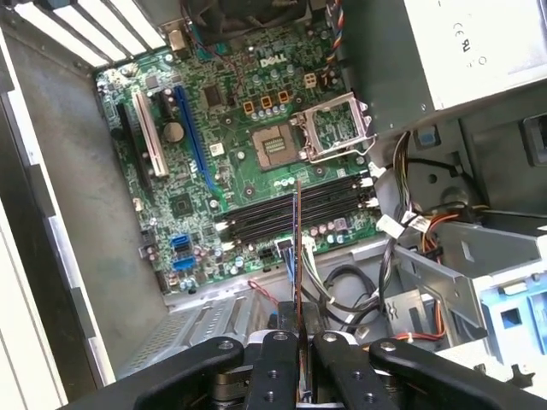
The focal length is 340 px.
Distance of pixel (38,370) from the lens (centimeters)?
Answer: 36.6
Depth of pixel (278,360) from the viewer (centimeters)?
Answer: 9.8
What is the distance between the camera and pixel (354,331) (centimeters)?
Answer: 33.7
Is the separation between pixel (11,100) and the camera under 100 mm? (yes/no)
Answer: no
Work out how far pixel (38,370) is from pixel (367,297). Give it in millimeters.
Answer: 366
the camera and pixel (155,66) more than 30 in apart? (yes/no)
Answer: no
